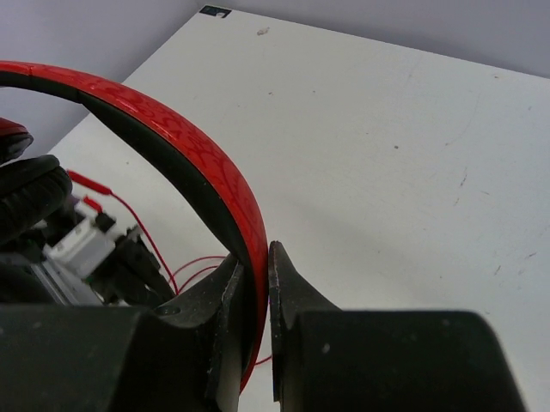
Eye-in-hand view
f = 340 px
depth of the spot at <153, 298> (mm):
378
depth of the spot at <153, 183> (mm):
652
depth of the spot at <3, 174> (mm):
118
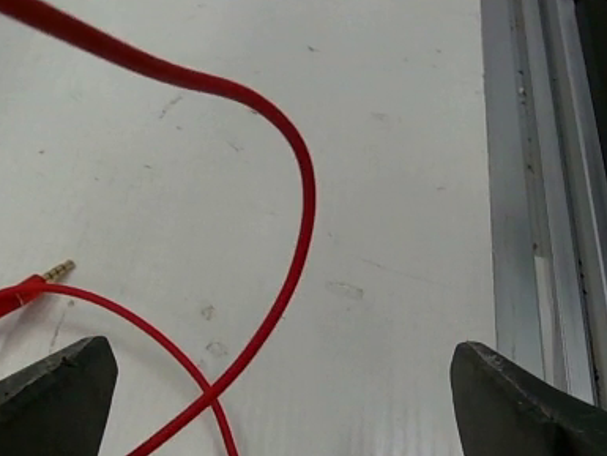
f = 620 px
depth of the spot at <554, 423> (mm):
89
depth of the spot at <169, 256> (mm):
233
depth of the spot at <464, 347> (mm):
137
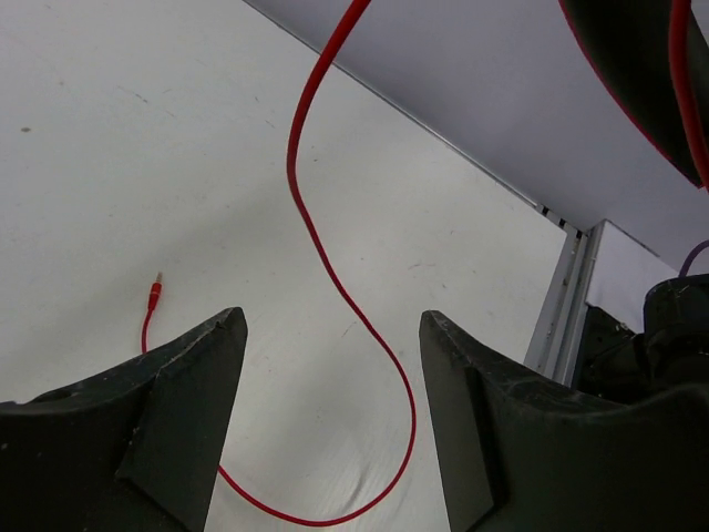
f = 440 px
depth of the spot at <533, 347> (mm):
443
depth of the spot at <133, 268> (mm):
336
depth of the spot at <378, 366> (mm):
365
